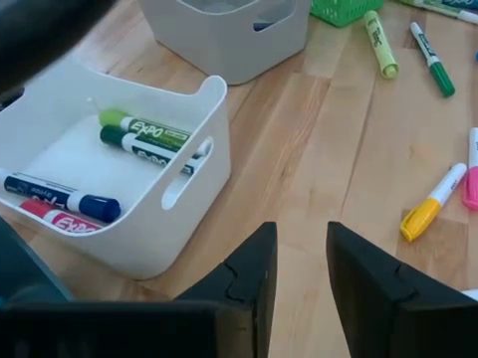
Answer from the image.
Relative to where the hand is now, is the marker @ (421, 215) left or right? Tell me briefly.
Pretty sure it's right.
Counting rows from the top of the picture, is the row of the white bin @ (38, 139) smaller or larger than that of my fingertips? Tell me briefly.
The row number is smaller for the white bin @ (38, 139).
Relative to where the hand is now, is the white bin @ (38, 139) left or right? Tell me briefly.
Pretty sure it's left.
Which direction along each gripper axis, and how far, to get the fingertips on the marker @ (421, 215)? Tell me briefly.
You'd move 0.093 meters right, 0.043 meters down and 0.109 meters forward.
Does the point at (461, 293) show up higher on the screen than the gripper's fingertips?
No.
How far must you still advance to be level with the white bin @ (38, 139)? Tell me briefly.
Approximately 0.190 meters.
